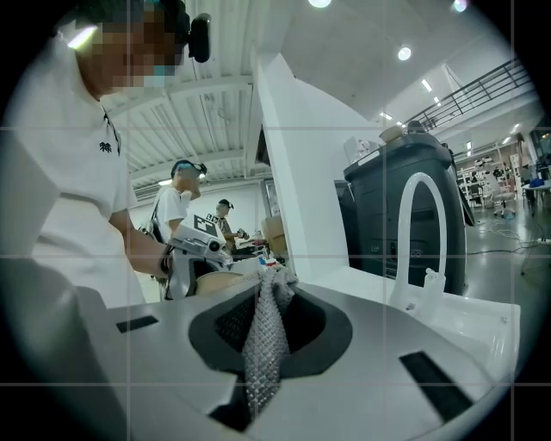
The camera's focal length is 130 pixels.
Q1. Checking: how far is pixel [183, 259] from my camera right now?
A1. roughly 0.5 feet

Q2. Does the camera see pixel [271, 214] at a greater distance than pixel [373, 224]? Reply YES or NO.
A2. YES

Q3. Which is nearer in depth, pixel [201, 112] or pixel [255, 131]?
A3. pixel [201, 112]

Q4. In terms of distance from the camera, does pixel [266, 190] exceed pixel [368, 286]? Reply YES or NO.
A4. YES

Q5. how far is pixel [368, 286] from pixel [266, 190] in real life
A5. roughly 7.9 feet

